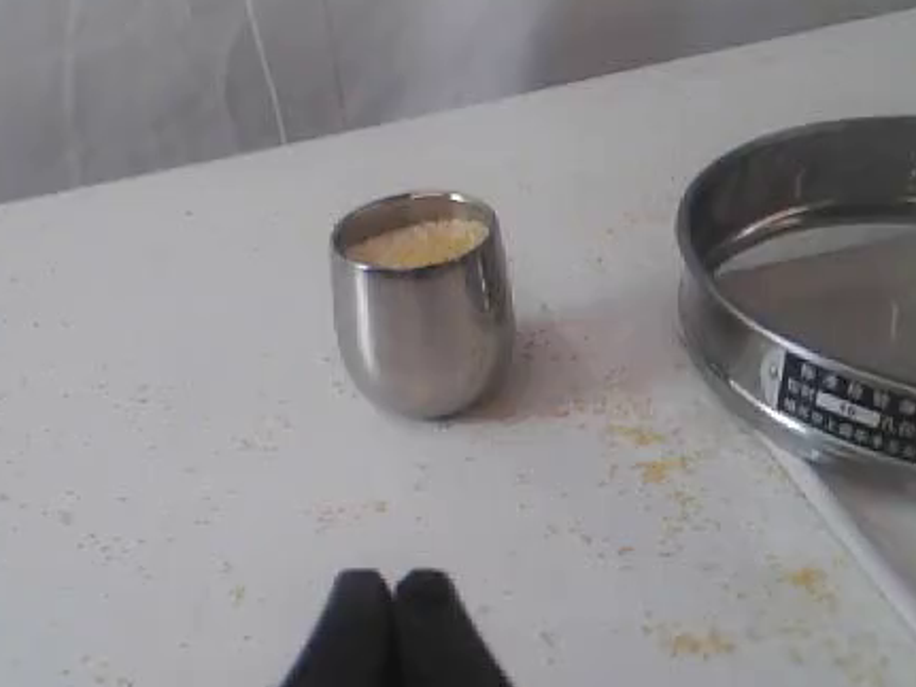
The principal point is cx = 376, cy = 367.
Suppose the camera sits at the origin with axes x forward, y left, z up. Where, in cm, is the sieve?
=> (36.4, -12.2, 1.7)
Using a camera-centered coordinate system with x forward, y left, z up, where is the grains, in cm?
=> (41.8, -1.7, 5.1)
quick one: x, y, z of the cup from the camera in cm? axes x forward, y left, z up.
=> (38.6, -1.7, 1.9)
